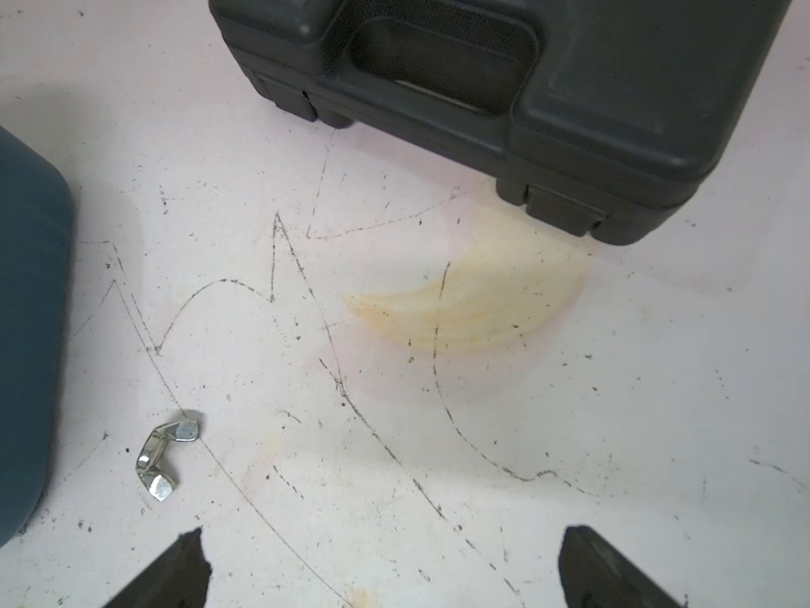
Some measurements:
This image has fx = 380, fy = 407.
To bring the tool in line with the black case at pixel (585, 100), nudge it right.
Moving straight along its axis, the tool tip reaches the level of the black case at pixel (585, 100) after 9.0 cm.
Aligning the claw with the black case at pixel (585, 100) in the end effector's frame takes 7.0 cm to the right and 9.6 cm up.
